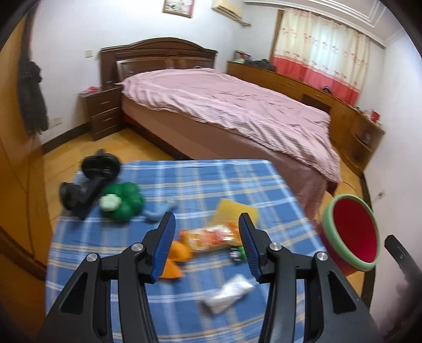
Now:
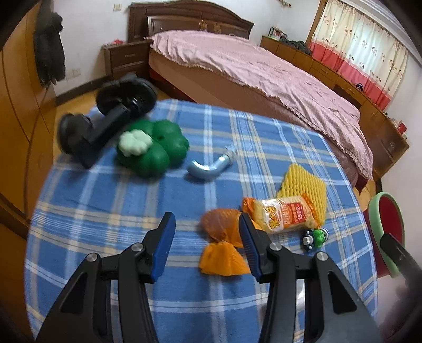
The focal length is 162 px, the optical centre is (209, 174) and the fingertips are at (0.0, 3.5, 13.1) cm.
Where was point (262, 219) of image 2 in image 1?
[188, 243]
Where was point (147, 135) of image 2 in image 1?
[117, 197]
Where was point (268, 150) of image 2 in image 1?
[206, 190]
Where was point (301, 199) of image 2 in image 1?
[223, 226]
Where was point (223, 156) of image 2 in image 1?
[167, 203]
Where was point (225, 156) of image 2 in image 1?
[169, 203]
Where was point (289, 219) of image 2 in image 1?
[211, 241]
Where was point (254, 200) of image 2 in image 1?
[185, 231]
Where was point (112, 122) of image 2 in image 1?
[95, 189]
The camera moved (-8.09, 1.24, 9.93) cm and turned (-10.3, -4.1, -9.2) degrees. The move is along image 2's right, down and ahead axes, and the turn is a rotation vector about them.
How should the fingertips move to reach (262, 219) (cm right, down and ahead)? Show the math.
In image 1: (188, 243)
Lens distortion: too large to triangulate
Depth ≈ 15.7 cm
Right of the camera ≈ 5.5 cm
Down from the camera ≈ 4.7 cm
Offset = (right, down, depth) - fingertips = (5.5, 4.7, 15.7) - (0.0, 3.5, 13.1) = (5.5, 1.2, 2.6) cm
If I closed now, would that point be between the fingertips? no
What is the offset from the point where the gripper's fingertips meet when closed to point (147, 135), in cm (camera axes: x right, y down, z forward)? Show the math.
In image 1: (117, 197)
Lens distortion: too large to triangulate
Depth ≈ 17.5 cm
Right of the camera ≈ -7.2 cm
Down from the camera ≈ -4.5 cm
Offset = (right, down, depth) - fingertips = (-7.2, -4.5, 17.5) - (0.0, 3.5, 13.1) = (-7.2, -8.0, 4.4) cm
If I closed now, would that point be between the fingertips? no
